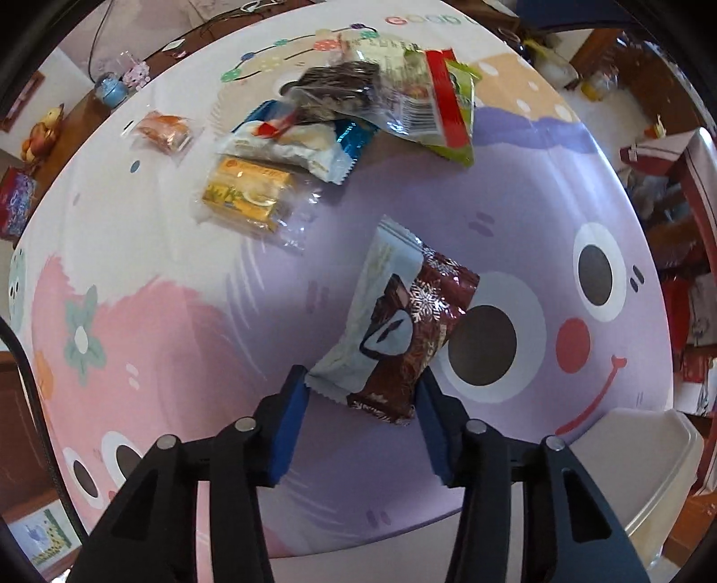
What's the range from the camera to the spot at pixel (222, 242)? 12.8 centimetres
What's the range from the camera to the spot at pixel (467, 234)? 12.8 centimetres
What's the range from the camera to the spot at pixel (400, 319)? 10.3 centimetres
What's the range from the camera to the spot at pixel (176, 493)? 4.7 centimetres
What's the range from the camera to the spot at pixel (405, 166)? 13.0 centimetres
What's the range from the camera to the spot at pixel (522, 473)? 6.1 centimetres
